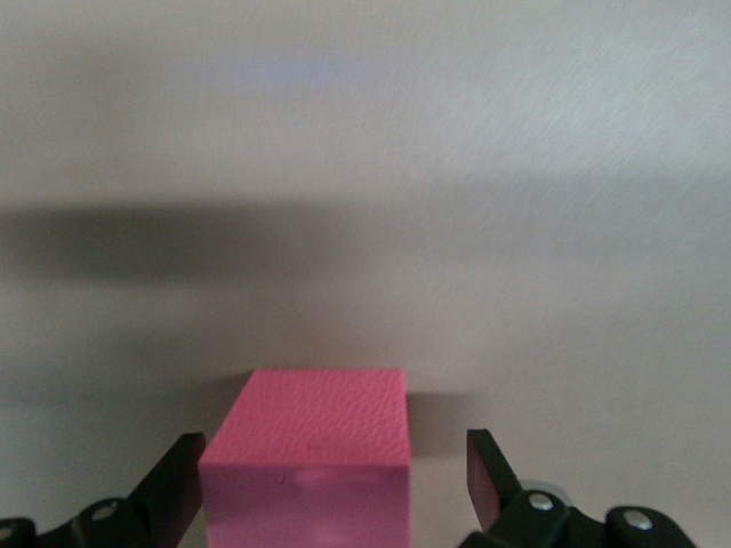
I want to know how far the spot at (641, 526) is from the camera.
~0.093 meters.
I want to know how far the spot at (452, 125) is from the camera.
~0.155 meters.
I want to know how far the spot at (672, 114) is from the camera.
~0.152 meters.
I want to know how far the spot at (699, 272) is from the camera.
~0.164 meters.
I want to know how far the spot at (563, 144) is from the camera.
~0.155 meters.
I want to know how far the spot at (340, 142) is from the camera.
~0.156 meters.
